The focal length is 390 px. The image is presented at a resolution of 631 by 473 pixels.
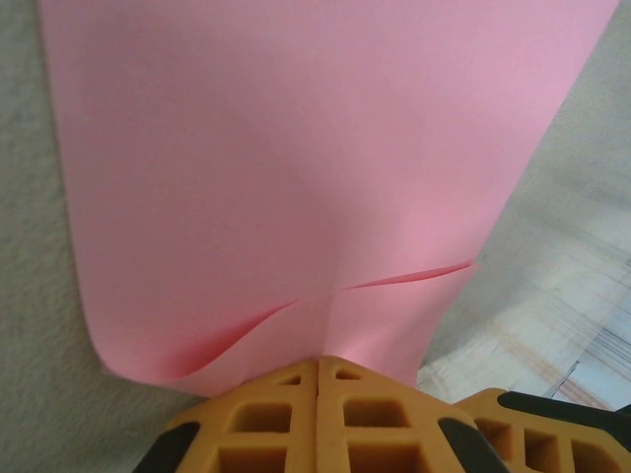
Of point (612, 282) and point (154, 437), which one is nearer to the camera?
point (154, 437)

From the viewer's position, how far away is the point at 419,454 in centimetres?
5.9

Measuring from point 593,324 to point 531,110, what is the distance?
46.5 cm

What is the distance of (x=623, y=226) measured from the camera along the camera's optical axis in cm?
23.9

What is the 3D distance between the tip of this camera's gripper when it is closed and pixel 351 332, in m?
0.014

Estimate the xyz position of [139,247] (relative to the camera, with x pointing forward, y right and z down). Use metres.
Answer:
(0.050, -0.022, 0.002)

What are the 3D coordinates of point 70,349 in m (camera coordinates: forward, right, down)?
(0.052, -0.033, 0.016)

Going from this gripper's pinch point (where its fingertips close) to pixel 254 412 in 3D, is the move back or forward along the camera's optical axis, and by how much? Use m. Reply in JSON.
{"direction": "back", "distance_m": 0.022}

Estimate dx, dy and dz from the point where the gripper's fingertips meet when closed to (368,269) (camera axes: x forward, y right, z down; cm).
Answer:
(-0.9, 1.2, -2.6)

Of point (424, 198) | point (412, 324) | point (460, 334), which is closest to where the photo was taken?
point (424, 198)

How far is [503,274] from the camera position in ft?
0.478

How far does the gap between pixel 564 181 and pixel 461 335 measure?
6.9cm

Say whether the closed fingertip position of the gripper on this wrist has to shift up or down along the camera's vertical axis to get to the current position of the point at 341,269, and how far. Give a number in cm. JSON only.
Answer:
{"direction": "up", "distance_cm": 2.7}

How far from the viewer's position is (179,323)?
0.198 ft

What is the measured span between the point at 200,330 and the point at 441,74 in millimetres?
60

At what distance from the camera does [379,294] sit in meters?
0.092

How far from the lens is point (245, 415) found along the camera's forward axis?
71 mm

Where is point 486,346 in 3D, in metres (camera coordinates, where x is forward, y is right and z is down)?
(0.189, 0.087, 0.056)

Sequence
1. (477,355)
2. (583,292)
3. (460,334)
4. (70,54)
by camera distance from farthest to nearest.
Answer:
(583,292) → (477,355) → (460,334) → (70,54)

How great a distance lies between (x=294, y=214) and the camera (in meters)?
0.063

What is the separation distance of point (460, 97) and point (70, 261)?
0.070 metres

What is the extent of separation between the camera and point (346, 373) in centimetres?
8.2

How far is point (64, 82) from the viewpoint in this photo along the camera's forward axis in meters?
0.036

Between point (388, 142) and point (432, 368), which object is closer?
point (388, 142)

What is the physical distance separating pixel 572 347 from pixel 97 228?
52.0 cm

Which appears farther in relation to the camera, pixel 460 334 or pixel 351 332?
pixel 460 334
